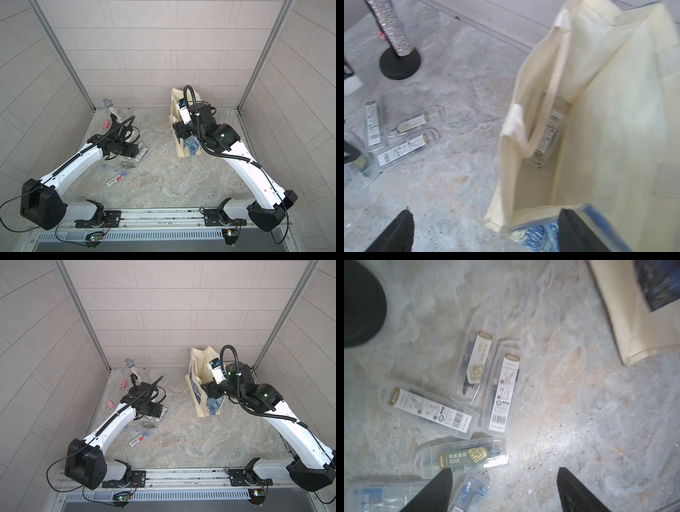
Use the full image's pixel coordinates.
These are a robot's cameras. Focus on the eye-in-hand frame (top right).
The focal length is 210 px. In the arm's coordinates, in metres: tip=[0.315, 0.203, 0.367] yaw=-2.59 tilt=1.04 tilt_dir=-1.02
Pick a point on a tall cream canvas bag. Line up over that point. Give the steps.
Tall cream canvas bag: pixel (615, 97)
Going straight down, the gripper lands at: (486, 237)
Error right in the picture ≈ 0.210 m
Error up in the picture ≈ 0.182 m
Picture right, in the arm's axes = (cos(yaw), sin(yaw)) = (cos(-2.59), sin(-2.59)) = (-0.852, -0.524)
Picture up, in the arm's axes = (-sin(yaw), cos(yaw)) = (0.524, -0.852)
Move = error right × picture right + error up × picture up = 0.210 × (-0.852, -0.524) + 0.182 × (0.524, -0.852) = (-0.084, -0.265) m
New position = tip + move = (0.315, 0.203) + (-0.084, -0.265) = (0.231, -0.062) m
Distance to move = √((-0.084)² + (-0.265)²) = 0.278 m
Lined up before moving (within 0.02 m)? 0.278 ≥ 0.02, so no
